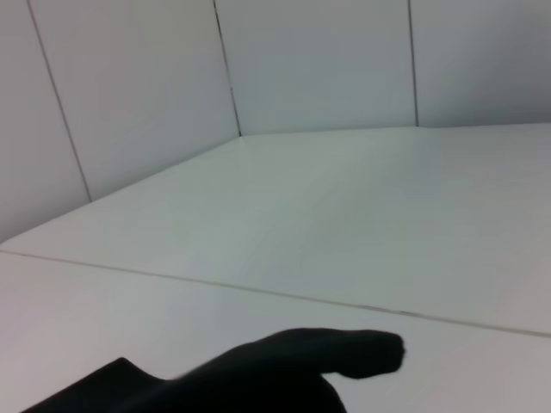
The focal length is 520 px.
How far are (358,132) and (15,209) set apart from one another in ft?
1.98

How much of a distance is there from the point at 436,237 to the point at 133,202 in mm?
498

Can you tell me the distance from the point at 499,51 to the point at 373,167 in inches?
11.40

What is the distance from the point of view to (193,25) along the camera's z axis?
1026 millimetres

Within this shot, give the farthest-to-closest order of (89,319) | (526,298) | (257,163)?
(257,163) > (89,319) > (526,298)

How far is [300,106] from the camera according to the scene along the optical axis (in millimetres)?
1060

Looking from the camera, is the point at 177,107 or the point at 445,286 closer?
the point at 445,286

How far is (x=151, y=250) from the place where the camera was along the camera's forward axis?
23.96 inches

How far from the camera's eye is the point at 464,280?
418mm

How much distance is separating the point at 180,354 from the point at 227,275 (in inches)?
4.96

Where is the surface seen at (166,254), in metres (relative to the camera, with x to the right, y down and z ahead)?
(-0.128, 0.052, 0.588)

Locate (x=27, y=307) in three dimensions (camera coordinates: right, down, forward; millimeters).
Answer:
(-248, 98, 518)

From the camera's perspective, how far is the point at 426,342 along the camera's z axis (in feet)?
1.15

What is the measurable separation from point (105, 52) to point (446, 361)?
762 millimetres

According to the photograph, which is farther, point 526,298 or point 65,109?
point 65,109

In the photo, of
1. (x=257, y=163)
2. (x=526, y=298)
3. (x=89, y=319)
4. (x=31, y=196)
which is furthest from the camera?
(x=257, y=163)

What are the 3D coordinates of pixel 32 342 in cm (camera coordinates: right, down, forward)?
(-21.1, 11.4, 44.9)

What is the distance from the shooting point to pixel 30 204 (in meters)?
0.80

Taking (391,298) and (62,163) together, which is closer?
(391,298)

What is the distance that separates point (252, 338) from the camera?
391mm

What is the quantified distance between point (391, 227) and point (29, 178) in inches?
21.82

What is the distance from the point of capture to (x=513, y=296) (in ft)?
1.25

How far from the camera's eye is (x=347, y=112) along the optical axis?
1.01m
